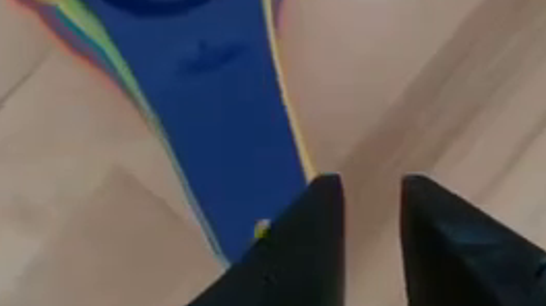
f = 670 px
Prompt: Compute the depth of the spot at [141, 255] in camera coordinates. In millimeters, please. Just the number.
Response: 258

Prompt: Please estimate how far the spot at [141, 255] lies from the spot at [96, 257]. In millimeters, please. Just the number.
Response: 17

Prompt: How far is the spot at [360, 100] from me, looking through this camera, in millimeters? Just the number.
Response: 257

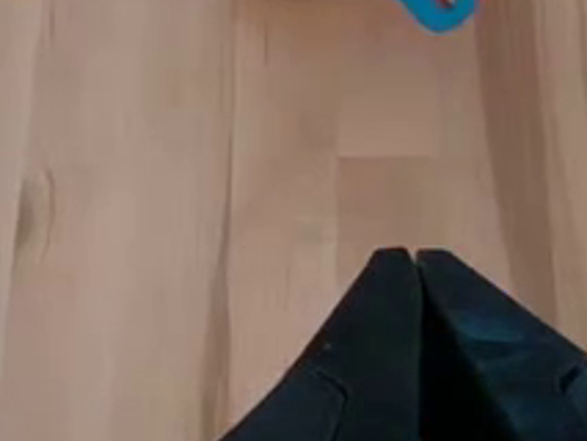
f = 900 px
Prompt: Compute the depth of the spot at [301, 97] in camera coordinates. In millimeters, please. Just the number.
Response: 402

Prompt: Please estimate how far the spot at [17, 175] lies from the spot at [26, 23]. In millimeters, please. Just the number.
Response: 74

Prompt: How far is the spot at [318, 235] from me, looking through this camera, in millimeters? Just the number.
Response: 387

